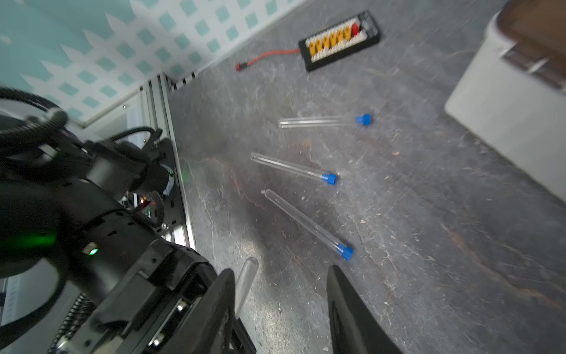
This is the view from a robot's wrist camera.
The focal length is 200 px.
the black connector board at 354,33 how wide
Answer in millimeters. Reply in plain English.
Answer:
The black connector board at 354,33 is approximately 67 mm in width.
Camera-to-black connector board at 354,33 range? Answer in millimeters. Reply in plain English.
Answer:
From where the picture was taken, the black connector board at 354,33 is about 378 mm away.
